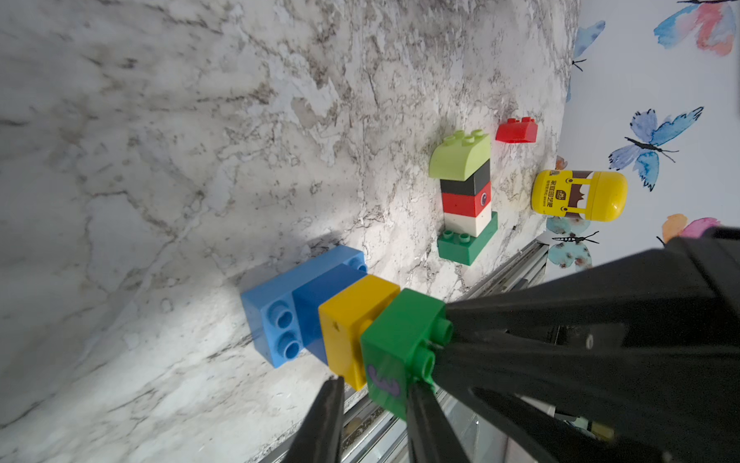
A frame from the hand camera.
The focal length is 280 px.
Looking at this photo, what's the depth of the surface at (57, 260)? approximately 3.4 in
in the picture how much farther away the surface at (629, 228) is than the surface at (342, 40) approximately 16.8 in
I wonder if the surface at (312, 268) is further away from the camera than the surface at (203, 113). yes
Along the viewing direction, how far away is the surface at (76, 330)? approximately 3.6 in
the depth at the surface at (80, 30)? approximately 3.2 in
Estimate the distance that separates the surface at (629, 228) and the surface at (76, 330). approximately 31.4 in
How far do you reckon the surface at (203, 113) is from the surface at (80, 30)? approximately 1.4 in
